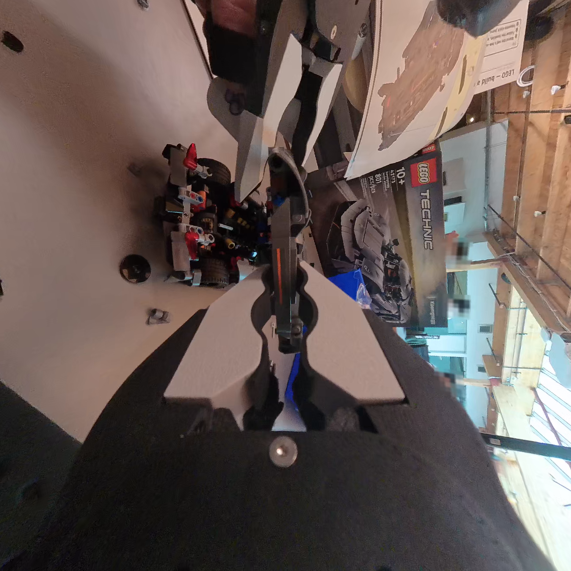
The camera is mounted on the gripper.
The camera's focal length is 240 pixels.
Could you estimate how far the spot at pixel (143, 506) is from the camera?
0.042m
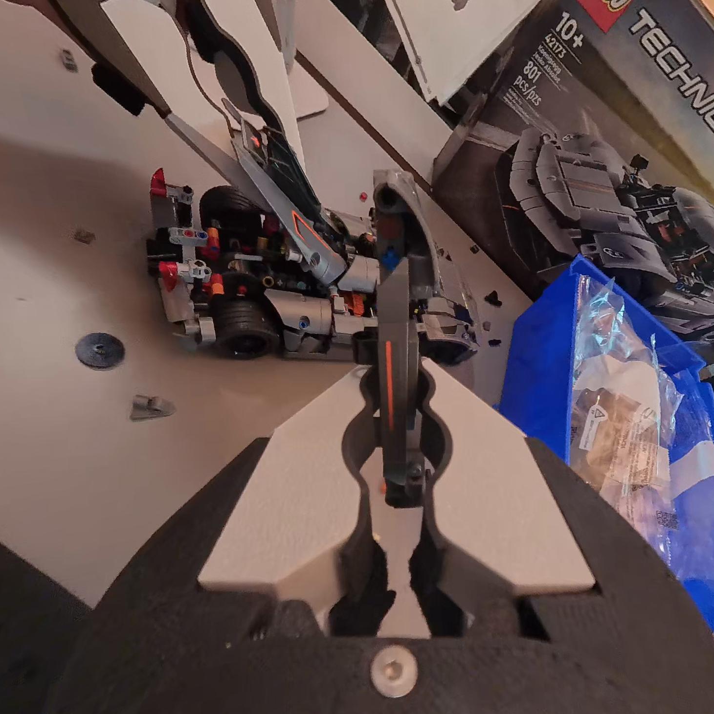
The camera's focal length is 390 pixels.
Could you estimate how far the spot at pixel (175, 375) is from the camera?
0.277m
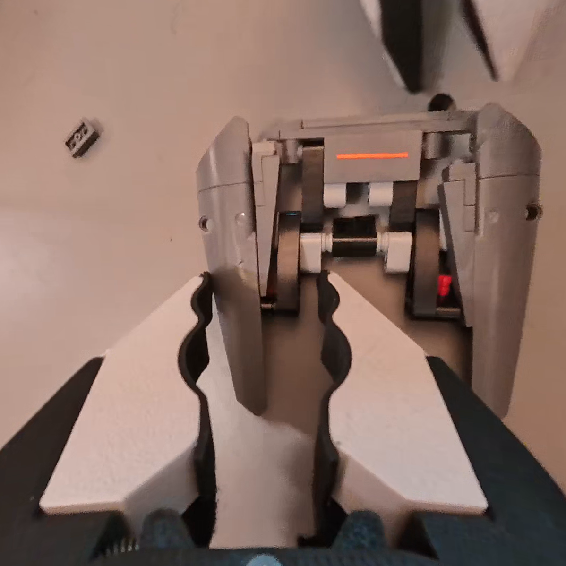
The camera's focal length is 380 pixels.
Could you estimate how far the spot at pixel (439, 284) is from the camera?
0.140m
